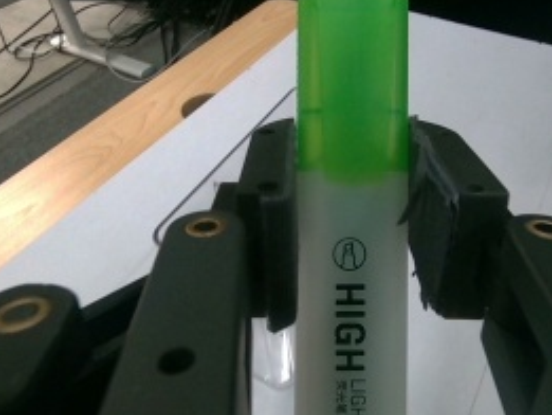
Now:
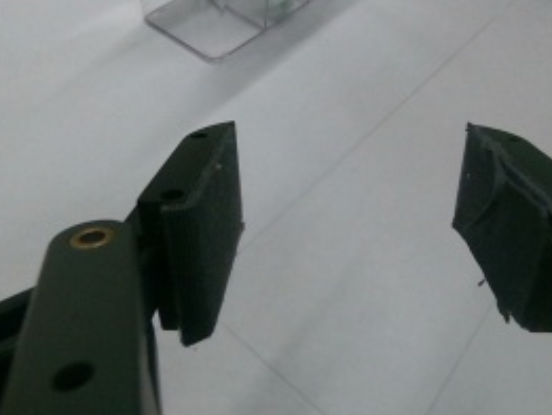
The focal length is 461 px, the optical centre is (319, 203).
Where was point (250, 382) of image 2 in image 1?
out of view
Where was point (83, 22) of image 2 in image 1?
hidden
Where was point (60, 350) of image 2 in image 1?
on the gripper
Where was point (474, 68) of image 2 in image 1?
hidden
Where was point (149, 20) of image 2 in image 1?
hidden
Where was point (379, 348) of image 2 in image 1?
out of view
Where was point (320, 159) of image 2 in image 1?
out of view
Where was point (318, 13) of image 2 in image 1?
hidden
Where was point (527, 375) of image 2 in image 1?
out of view
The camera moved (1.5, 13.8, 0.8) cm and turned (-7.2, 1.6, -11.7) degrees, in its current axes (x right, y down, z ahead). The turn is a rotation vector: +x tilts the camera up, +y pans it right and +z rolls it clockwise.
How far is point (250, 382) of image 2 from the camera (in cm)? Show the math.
In image 1: out of view, so can't triangulate
Depth: about 15.9 cm
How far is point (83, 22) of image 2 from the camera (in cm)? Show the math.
In image 1: hidden, so can't triangulate
Depth: about 25.7 cm
